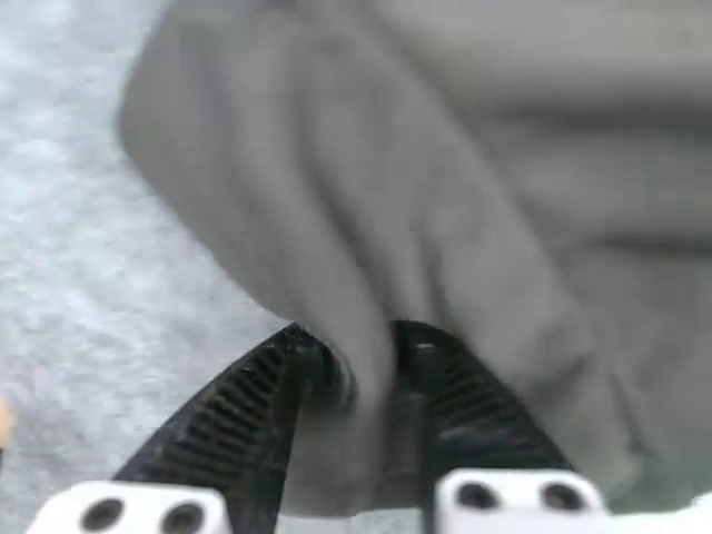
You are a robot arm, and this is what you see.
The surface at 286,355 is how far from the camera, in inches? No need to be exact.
5
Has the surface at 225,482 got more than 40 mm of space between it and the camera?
yes
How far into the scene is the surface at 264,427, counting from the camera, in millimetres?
94
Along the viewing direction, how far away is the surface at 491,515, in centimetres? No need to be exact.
7
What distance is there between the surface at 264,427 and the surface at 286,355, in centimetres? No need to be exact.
2
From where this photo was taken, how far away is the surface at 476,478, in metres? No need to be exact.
0.08
